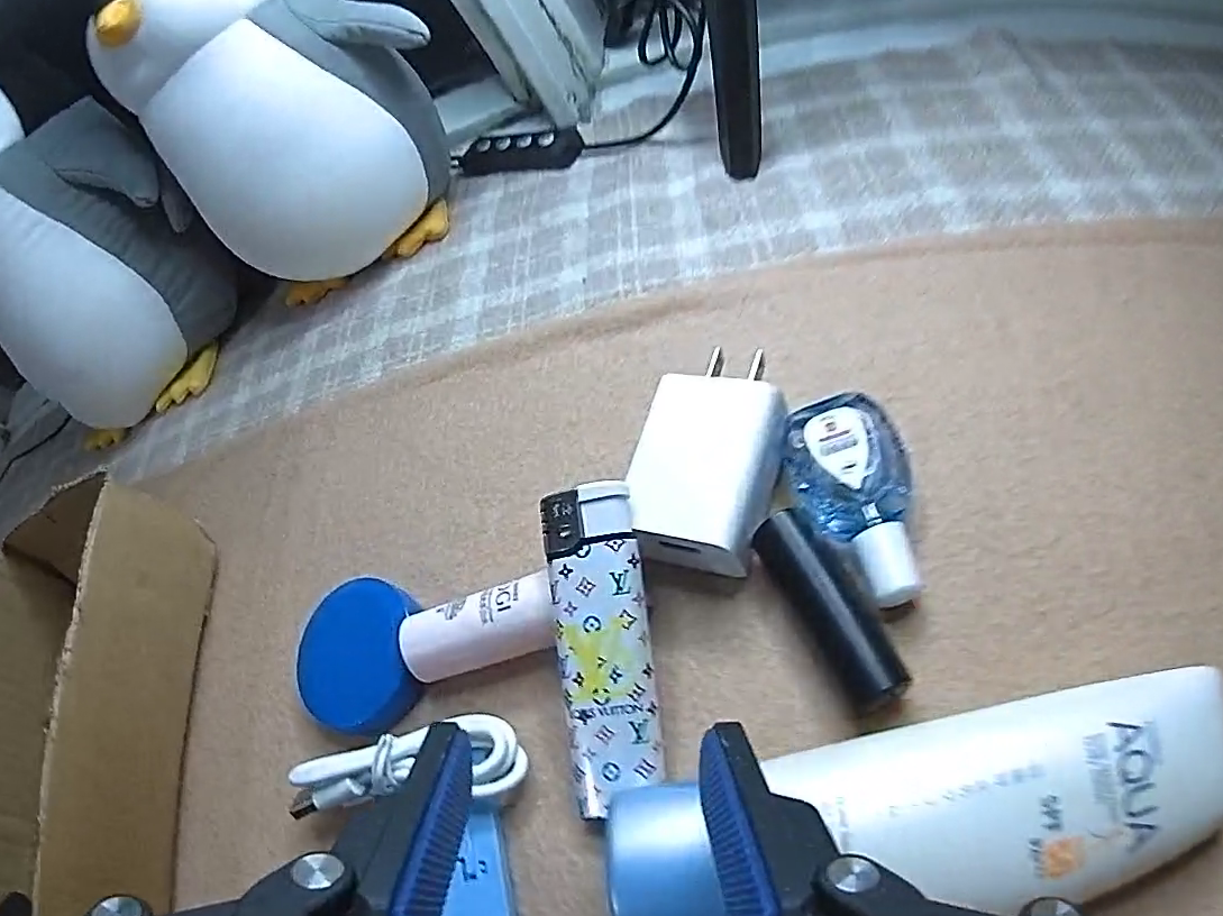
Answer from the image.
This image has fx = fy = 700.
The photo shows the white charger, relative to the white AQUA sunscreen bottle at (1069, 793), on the left.
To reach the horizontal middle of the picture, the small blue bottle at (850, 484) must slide left.
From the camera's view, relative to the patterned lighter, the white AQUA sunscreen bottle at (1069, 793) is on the right.
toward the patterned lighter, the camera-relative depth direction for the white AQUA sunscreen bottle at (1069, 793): farther
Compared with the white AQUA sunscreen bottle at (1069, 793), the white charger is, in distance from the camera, farther.
